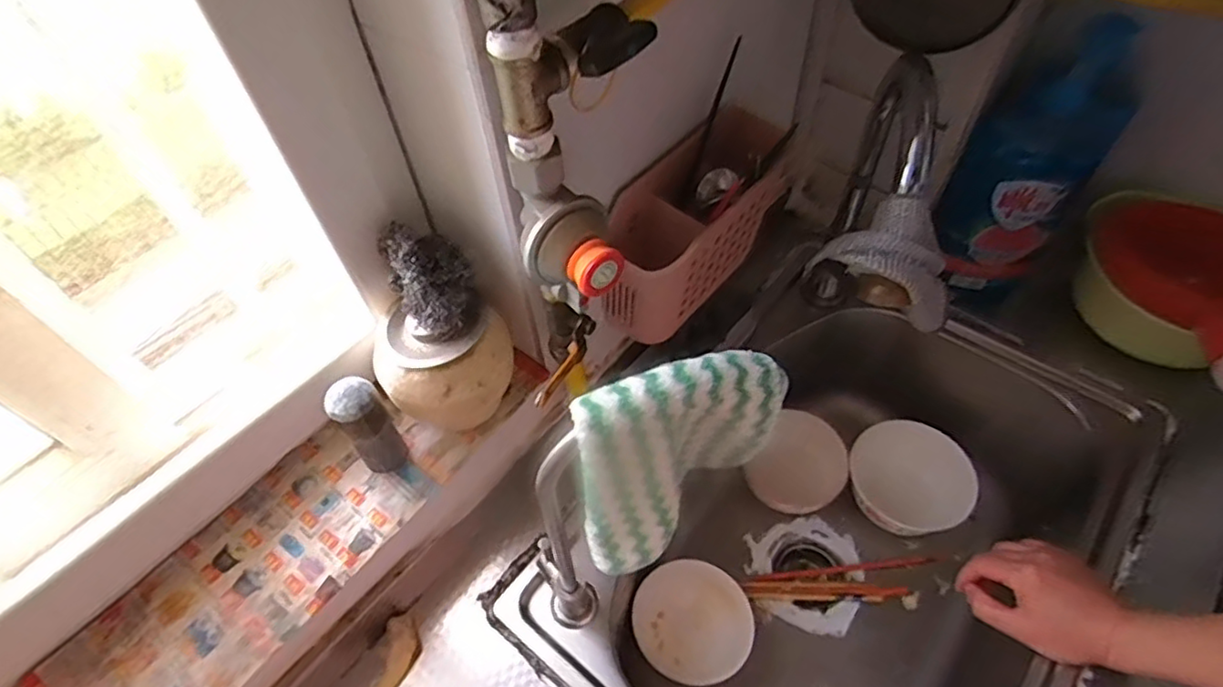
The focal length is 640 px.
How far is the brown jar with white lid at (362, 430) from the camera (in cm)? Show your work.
Edges: (335, 381), (402, 467)
Physical span ≈ 8.5 cm
Apparent span = √((402 - 335)² + (467 - 381)²) = 109 px
Depth = focal length × physical span / apparent span = 640 × 8.5 / 109 = 49.9 cm
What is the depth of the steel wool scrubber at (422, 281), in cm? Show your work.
Edges: (395, 220), (452, 339)
Physical span ≈ 9.7 cm
Apparent span = √((452 - 395)² + (339 - 220)²) = 132 px
Depth = focal length × physical span / apparent span = 640 × 9.7 / 132 = 47.0 cm
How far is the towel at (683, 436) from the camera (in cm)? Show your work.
Edges: (653, 368), (653, 563)
Physical span ≈ 10.9 cm
Apparent span = 563 - 368 = 195 px
Depth = focal length × physical span / apparent span = 640 × 10.9 / 195 = 35.8 cm
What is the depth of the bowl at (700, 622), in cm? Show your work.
Edges: (690, 558), (690, 686)
Physical span ≈ 14.1 cm
Apparent span = 686 - 558 = 128 px
Depth = focal length × physical span / apparent span = 640 × 14.1 / 128 = 70.5 cm
